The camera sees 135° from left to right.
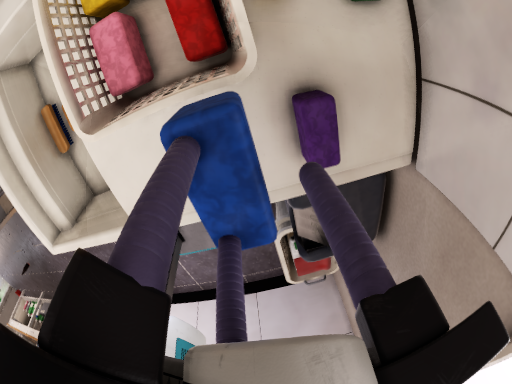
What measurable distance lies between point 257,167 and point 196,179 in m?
0.037

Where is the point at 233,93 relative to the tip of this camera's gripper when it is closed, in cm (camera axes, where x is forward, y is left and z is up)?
(-0.6, 0.7, 6.2)

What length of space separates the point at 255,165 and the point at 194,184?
3.8 centimetres

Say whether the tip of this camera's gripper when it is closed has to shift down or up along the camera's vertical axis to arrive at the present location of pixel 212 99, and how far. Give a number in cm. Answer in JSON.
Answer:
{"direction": "up", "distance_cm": 5.6}

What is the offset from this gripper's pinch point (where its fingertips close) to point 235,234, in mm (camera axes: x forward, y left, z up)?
(11, 6, -34)

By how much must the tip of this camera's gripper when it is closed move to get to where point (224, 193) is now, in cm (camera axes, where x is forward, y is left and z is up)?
(-1.0, 1.1, -0.5)

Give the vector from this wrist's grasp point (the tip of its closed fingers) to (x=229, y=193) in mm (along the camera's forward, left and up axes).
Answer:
(-9, 8, -5)

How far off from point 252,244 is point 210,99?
107 mm

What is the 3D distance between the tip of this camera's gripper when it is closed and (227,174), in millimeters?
20

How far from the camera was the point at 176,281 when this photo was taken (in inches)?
72.17

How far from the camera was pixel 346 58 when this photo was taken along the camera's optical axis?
0.887 feet

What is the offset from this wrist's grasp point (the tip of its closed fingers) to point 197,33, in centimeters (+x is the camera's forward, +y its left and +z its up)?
(5.0, 5.7, 17.3)

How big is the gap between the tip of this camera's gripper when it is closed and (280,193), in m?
0.268

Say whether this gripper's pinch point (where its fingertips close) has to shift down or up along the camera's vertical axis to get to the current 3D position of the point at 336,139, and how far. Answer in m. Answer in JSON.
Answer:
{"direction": "up", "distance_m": 0.070}

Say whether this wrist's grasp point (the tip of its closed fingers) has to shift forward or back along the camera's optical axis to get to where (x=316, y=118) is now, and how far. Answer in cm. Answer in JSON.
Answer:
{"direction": "forward", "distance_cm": 12.6}

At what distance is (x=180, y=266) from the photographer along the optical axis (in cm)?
170.1

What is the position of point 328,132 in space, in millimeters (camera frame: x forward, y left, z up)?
(279, -100, 82)

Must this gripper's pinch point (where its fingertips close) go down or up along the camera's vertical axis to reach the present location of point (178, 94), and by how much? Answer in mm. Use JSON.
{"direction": "up", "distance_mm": 85}

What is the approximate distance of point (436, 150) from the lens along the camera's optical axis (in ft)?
0.992

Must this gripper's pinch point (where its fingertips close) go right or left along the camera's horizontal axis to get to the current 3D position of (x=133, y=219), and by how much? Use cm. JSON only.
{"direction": "left", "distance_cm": 2.6}
